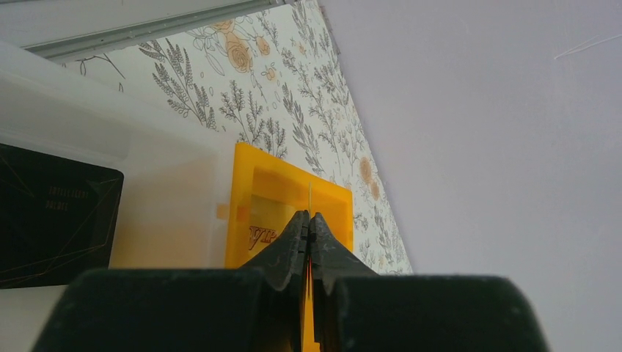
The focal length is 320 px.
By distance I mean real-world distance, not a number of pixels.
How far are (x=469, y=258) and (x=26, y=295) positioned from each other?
0.553 meters

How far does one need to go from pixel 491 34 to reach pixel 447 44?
0.046m

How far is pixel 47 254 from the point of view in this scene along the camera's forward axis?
0.418 ft

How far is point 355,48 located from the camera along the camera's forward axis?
1.372ft

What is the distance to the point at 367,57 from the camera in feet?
1.372

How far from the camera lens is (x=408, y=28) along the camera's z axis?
0.378 m

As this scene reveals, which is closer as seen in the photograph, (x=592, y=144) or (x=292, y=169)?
(x=292, y=169)

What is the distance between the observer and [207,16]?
10.19 inches

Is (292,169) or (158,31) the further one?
(158,31)

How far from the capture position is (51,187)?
13.1 cm

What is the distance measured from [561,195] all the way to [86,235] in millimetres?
501

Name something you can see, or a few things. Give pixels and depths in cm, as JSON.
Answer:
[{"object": "orange card marked VIP", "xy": [258, 235], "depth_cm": 20.9}, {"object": "black card", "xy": [51, 213], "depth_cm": 13.0}, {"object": "thin orange credit card", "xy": [310, 196], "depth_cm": 21.1}]

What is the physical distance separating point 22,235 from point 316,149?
0.267 m

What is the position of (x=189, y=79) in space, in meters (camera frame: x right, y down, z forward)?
(-0.088, -0.071, 0.224)

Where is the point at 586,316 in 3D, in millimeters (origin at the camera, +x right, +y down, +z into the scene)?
(427, 213, 487)

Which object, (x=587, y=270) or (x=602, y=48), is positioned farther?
(x=587, y=270)

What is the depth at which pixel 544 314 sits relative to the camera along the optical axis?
0.519 metres

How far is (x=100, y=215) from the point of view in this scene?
0.146 m
